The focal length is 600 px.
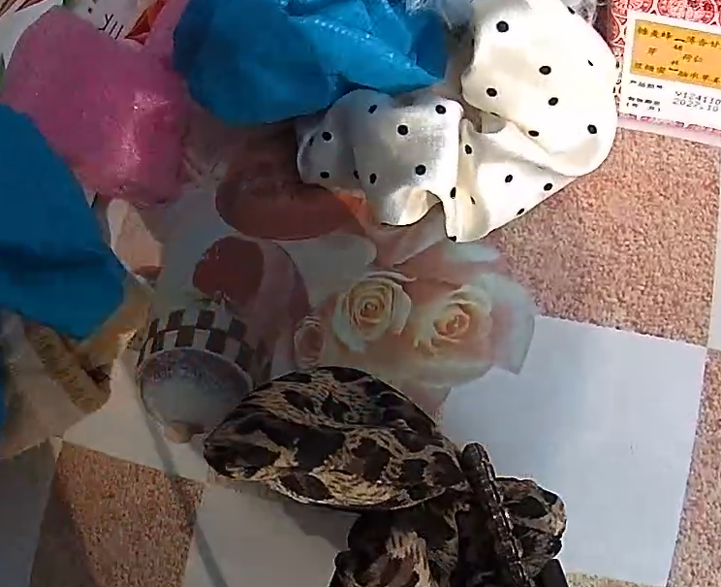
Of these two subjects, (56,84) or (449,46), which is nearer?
(449,46)

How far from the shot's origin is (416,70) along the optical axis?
13.8cm

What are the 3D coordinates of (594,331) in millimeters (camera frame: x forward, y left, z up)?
(145, -60, -8)

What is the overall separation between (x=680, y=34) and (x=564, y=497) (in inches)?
4.67

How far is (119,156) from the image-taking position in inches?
7.19

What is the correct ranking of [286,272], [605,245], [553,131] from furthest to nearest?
[286,272]
[605,245]
[553,131]

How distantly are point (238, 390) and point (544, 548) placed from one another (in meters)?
0.10

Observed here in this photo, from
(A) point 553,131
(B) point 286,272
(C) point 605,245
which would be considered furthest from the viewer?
(B) point 286,272

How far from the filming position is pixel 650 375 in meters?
0.14

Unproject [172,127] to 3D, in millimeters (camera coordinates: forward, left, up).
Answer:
(200, 67, 60)

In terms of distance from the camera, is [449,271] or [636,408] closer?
[636,408]

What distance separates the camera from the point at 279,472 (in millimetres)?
103

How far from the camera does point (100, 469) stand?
178 mm

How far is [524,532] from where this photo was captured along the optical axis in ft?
0.33

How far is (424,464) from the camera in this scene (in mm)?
107

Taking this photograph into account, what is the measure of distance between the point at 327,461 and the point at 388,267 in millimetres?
77

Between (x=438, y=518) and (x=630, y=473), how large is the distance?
0.06 metres

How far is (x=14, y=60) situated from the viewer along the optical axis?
0.16m

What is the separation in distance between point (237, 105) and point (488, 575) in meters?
0.13

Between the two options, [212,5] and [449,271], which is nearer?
[212,5]

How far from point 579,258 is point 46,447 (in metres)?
0.18

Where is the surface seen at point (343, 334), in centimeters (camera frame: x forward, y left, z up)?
(16.6, 0.5, -1.1)

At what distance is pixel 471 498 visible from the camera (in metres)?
0.10
